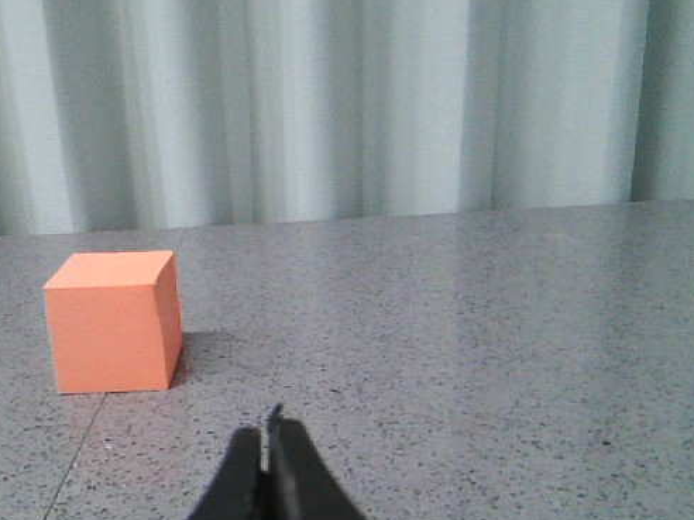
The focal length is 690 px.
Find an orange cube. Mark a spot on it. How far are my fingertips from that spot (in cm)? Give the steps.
Where the fingertips would meet: at (274, 475), depth ≈ 11.7 cm
Orange cube: at (112, 322), depth ≈ 36.5 cm
Ahead = object depth − fingertip depth = 36.5 − 11.7 = 24.8 cm
Right of the fingertips ≈ -7.9 cm
Down from the fingertips ≈ -1.3 cm
Distance = √(ahead² + right² + down²) = √(24.8² + (-7.9)² + (-1.3)²) = 26.1 cm
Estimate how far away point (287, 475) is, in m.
0.093
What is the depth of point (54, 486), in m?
0.299
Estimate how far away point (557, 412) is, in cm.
33.0
